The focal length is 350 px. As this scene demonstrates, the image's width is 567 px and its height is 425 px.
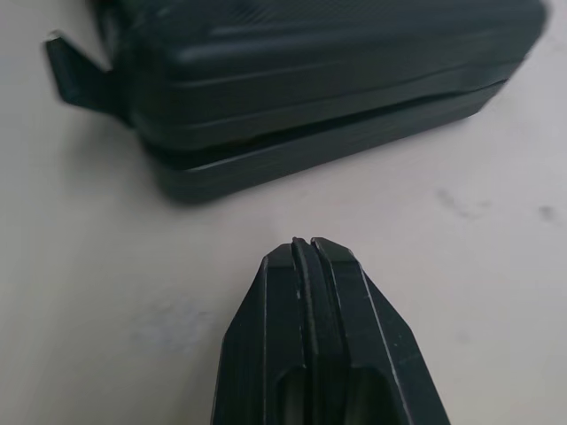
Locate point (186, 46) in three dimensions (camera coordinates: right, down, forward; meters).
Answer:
(-0.024, -0.041, 0.084)

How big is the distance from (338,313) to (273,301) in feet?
0.040

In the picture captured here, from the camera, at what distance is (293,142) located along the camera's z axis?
123mm

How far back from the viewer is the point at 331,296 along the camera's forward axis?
0.066m

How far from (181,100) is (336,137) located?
66mm

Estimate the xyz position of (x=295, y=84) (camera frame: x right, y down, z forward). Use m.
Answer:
(0.003, -0.038, 0.103)

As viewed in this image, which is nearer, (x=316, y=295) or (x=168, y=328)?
(x=316, y=295)

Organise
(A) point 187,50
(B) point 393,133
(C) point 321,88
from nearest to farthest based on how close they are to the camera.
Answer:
(A) point 187,50 < (C) point 321,88 < (B) point 393,133

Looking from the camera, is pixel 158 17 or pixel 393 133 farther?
pixel 393 133

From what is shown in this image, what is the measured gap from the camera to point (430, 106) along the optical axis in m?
0.152

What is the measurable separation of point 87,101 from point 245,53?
0.164 ft

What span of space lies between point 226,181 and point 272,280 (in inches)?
2.40

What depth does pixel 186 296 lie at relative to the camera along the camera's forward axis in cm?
11.6

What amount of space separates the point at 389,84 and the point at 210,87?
6.8 cm

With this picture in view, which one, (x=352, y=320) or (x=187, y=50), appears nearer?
(x=352, y=320)

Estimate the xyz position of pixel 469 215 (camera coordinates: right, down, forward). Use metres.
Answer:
(0.084, 0.001, 0.156)

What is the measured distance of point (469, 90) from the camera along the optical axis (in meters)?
0.157

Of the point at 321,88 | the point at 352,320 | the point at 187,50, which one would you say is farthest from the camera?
the point at 321,88

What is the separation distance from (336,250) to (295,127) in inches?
2.23

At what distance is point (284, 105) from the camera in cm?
10.8

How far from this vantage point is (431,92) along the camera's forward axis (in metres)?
0.143

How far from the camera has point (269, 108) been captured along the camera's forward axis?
10.6 centimetres

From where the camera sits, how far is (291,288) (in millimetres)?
67
